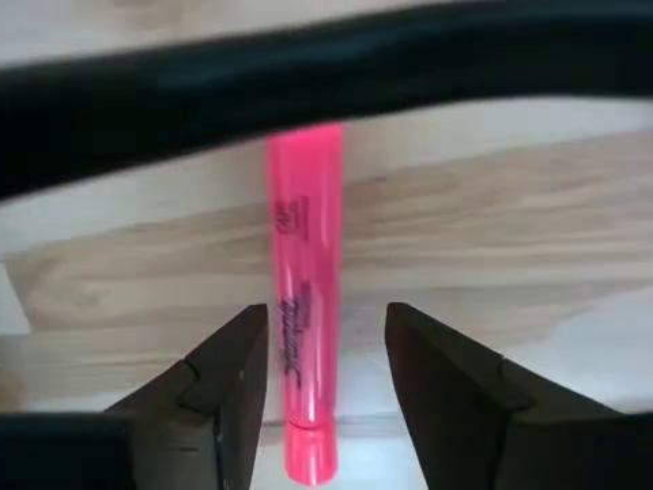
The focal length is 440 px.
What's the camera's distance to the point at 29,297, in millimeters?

126

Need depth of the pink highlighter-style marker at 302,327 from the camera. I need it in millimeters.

116

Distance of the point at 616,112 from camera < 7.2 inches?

yes

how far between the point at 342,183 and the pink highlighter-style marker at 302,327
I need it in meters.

0.039

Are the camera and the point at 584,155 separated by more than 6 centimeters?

yes

